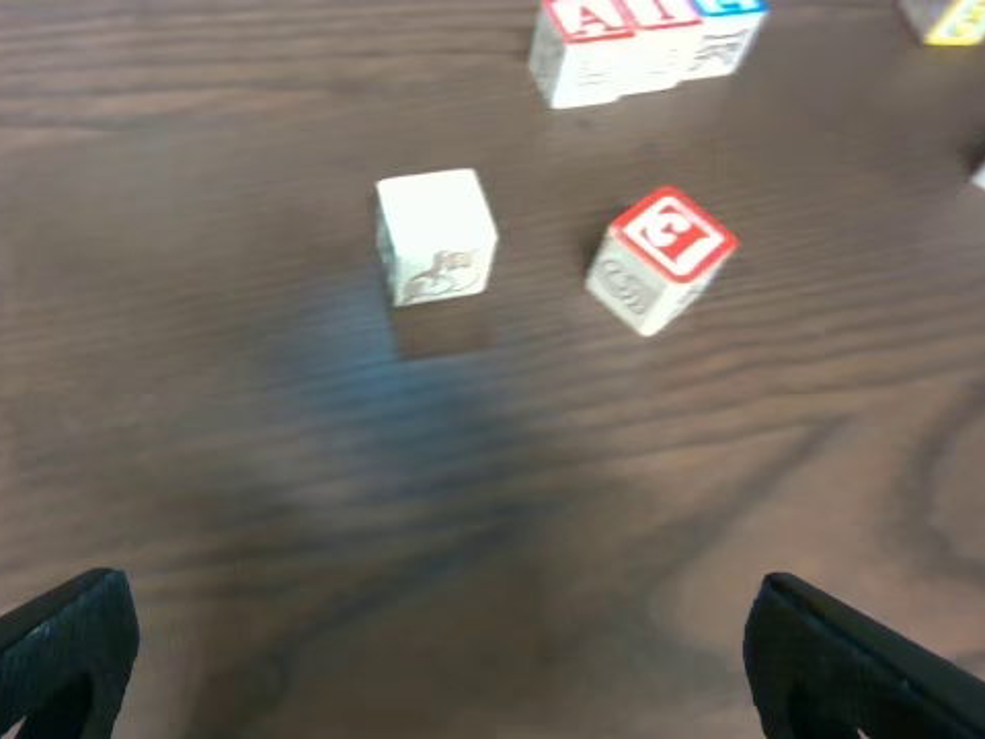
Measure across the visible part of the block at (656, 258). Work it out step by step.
Physical size ~ 4.2 cm
Edges: (611, 311), (700, 209)
Size in the image = sqrt((700 - 611)**2 + (311 - 209)**2) = 135 px
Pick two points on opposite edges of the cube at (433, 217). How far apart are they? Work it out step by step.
Physical size ~ 4.0 cm
Edges: (428, 173), (444, 299)
Size in the image = sqrt((444 - 428)**2 + (299 - 173)**2) = 127 px
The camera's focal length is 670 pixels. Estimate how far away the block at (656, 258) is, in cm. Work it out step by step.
Depth = focal length * physical size / size in the image = 670 * 4.2 / 135 = 20.8 cm
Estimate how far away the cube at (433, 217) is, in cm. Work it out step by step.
Depth = focal length * physical size / size in the image = 670 * 4.0 / 127 = 21.1 cm
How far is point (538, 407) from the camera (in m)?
0.21
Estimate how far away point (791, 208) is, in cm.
25.6
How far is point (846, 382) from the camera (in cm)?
22.0
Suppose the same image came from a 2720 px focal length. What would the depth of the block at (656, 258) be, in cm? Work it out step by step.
Depth = focal length * physical size / size in the image = 2720 * 4.2 / 135 = 84.6 cm
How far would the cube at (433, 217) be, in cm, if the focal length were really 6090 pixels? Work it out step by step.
Depth = focal length * physical size / size in the image = 6090 * 4.0 / 127 = 191.8 cm
